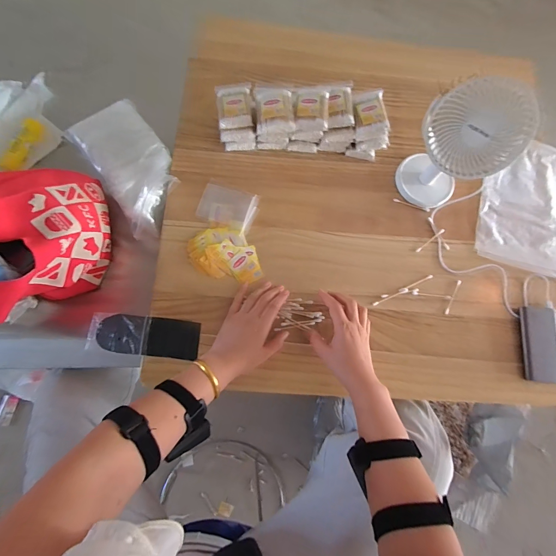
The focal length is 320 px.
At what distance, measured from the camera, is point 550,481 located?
102.7 cm

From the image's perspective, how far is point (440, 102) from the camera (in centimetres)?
48.6

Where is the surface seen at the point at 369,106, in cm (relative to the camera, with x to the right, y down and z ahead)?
(16.5, -30.9, 58.0)

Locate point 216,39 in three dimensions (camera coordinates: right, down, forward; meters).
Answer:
(-0.141, -0.549, 0.741)

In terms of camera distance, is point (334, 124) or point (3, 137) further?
point (3, 137)

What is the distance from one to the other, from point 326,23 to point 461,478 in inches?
73.05

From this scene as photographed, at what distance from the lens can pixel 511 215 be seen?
66.0 cm

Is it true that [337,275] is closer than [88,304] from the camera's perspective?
Yes

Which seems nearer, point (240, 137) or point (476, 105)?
point (476, 105)

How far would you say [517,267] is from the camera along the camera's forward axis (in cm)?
62.4

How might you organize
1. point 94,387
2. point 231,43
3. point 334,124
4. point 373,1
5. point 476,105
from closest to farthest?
point 476,105, point 334,124, point 94,387, point 231,43, point 373,1

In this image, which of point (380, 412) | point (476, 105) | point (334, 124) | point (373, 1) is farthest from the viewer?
point (373, 1)

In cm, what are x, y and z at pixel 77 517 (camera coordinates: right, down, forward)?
(-16.7, 20.0, 26.8)

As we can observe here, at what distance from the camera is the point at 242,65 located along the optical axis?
2.482 ft

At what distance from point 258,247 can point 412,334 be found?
12.83 inches

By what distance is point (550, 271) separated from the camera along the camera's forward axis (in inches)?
24.72

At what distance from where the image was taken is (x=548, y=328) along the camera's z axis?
0.589 metres

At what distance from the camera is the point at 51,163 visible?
26.71 inches

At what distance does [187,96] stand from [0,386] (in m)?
1.015

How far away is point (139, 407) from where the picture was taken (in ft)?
1.214

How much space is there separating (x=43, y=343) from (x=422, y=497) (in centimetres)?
71.1

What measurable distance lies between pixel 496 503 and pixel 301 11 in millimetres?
2084

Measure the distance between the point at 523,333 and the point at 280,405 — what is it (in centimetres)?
70.9
